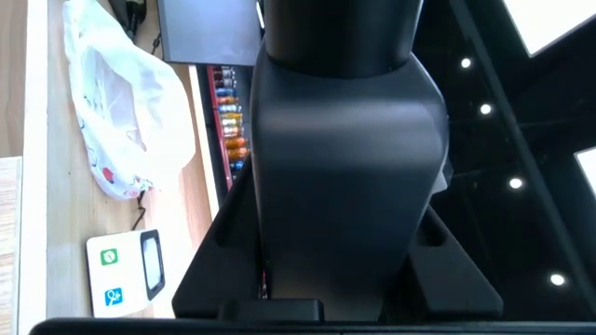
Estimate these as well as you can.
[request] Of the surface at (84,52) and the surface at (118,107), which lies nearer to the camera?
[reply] the surface at (84,52)
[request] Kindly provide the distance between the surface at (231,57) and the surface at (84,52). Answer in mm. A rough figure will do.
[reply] They're about 485 mm apart.
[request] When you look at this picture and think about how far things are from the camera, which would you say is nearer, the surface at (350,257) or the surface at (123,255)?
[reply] The surface at (350,257) sits closer.
